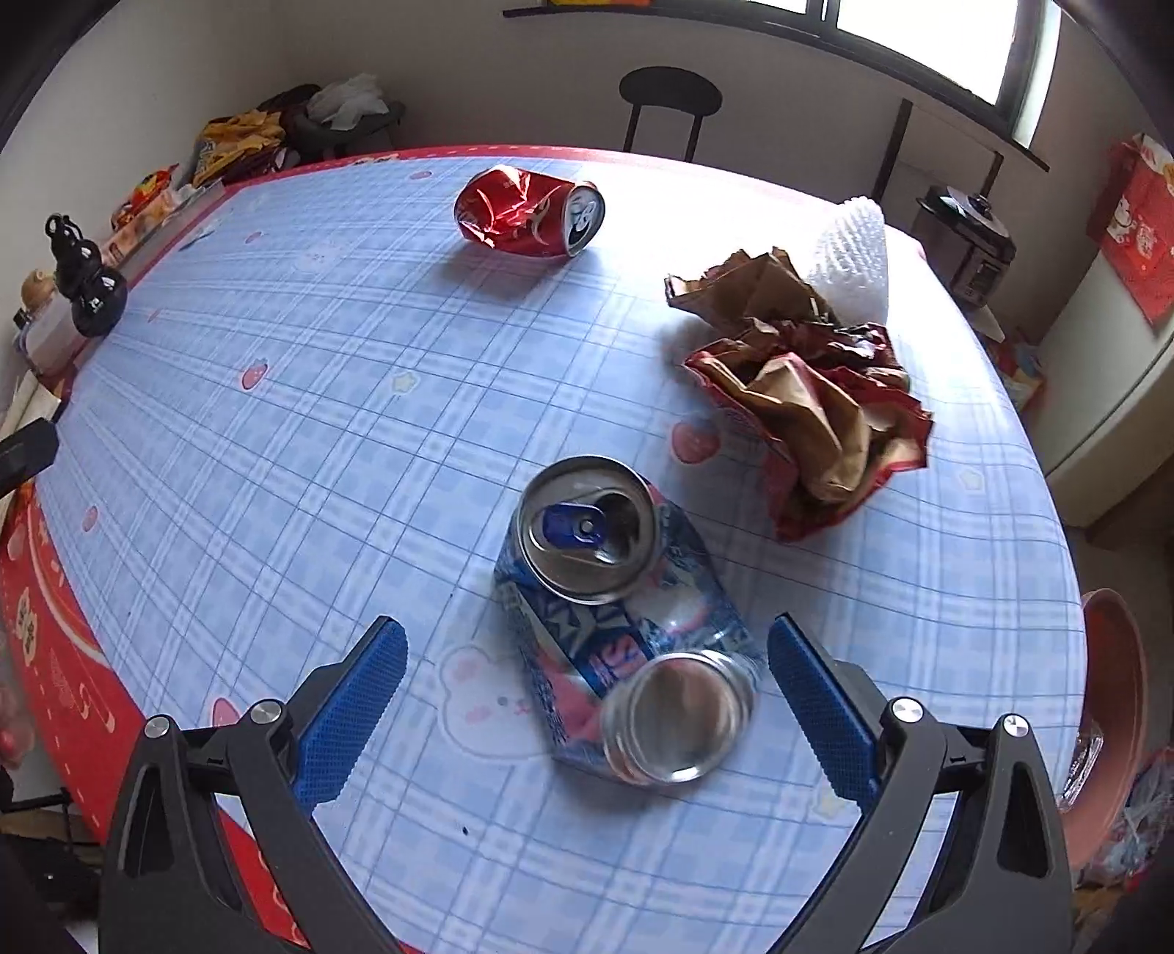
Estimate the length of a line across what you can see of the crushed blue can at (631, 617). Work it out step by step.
Actual span ≈ 8.5 cm
Opposite edges: (522, 657), (721, 585)
Span in the image = sqrt((721 - 522)^2 + (657 - 585)^2) = 212 px
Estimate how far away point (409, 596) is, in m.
0.180
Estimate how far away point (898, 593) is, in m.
0.173
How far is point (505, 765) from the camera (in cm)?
14.7
